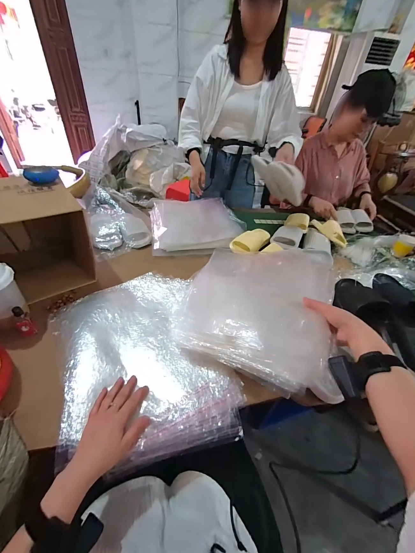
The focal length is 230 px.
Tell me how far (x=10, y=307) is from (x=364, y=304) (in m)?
0.862

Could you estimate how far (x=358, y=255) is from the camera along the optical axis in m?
1.013

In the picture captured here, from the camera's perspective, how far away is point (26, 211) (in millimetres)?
558

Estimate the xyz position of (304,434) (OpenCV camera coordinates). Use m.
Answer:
(0.456, 0.740, 1.086)

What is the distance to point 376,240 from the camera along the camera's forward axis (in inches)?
44.98

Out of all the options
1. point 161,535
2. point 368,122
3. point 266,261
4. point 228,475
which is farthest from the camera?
point 368,122

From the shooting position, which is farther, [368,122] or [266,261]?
[368,122]

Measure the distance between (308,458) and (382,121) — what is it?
1.593 metres

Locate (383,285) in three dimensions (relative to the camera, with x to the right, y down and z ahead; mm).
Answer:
(509, 25, 669)

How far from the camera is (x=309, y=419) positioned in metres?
1.109

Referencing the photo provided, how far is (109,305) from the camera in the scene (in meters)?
0.635

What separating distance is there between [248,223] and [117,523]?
1087 mm

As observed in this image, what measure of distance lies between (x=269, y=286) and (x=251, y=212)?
31.14 inches

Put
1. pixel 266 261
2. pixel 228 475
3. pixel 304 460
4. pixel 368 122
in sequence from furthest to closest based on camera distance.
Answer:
pixel 368 122
pixel 304 460
pixel 266 261
pixel 228 475

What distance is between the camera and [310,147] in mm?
1275

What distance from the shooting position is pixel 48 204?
0.589 metres

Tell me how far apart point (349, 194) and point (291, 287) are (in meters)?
1.261

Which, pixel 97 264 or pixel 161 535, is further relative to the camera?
pixel 97 264

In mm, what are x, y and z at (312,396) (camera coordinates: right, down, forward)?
(234, 267, 513)

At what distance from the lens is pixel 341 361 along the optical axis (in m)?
0.415

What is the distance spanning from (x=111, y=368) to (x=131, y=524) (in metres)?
0.274

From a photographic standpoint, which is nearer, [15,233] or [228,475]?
[228,475]

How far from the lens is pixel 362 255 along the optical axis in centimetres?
101.4
